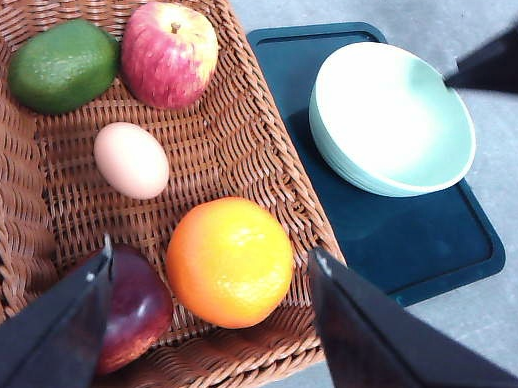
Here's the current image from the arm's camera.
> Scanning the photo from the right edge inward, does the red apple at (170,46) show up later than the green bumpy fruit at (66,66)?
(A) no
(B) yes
A
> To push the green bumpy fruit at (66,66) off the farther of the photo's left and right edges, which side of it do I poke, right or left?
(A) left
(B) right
A
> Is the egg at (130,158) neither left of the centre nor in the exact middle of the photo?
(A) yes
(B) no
B
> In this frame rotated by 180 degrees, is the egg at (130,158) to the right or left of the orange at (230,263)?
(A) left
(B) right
B
